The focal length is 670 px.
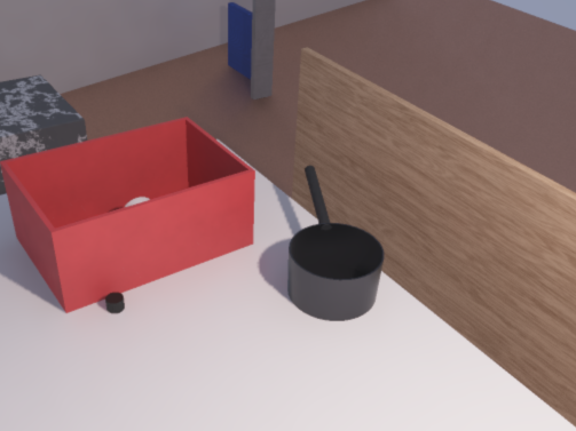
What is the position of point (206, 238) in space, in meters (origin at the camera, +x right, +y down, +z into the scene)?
(-0.152, 0.043, 1.269)

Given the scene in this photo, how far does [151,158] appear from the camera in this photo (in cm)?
141.7

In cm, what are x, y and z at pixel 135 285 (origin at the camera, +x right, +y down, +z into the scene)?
(-27.4, 12.6, 122.2)

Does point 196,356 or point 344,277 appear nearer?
point 196,356

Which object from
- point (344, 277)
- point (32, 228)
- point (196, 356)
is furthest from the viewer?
point (344, 277)

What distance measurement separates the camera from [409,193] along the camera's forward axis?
5.115 feet

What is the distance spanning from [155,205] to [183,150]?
32.0cm

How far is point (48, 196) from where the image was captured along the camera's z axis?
1.320 metres

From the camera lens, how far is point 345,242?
4.192 ft

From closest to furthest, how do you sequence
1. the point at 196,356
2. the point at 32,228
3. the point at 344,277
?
the point at 196,356 → the point at 32,228 → the point at 344,277

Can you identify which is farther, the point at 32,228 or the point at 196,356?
the point at 32,228

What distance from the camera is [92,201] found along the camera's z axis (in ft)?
4.540

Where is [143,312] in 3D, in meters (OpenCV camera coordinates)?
(-0.249, 0.168, 1.172)

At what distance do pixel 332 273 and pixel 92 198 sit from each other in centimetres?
51.2

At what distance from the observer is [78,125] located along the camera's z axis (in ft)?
9.057

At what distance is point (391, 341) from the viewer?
1.141 m

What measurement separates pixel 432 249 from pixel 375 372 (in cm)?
53.5

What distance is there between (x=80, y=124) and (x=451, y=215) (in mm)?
1805

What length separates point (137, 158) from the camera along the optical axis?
4.585ft

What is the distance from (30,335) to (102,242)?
18.9cm

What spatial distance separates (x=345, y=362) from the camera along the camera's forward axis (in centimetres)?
109.5

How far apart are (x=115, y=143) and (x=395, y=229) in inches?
27.28
